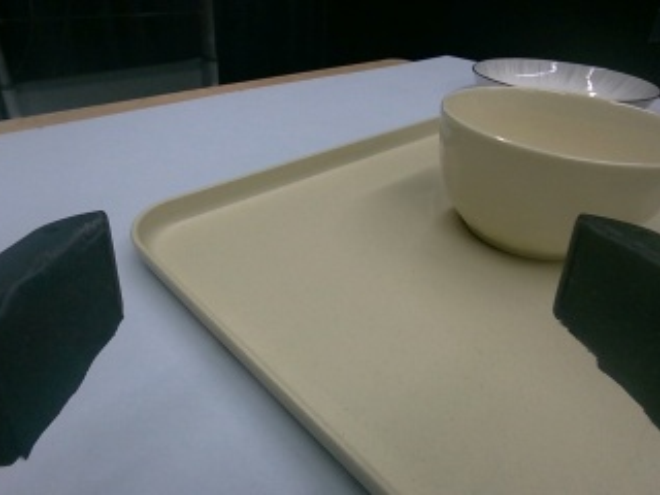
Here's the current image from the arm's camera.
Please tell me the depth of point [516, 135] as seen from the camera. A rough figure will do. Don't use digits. twenty-nine centimetres
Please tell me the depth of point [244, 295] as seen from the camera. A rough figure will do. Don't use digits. twenty centimetres
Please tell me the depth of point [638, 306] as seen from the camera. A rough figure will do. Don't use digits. seven centimetres
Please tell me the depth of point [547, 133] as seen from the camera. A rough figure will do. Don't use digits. twenty-nine centimetres
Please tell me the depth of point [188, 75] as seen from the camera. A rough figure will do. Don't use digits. one hundred eighty centimetres
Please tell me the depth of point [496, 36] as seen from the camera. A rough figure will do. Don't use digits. ninety-nine centimetres
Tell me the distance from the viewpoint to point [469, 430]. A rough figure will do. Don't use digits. fifteen centimetres
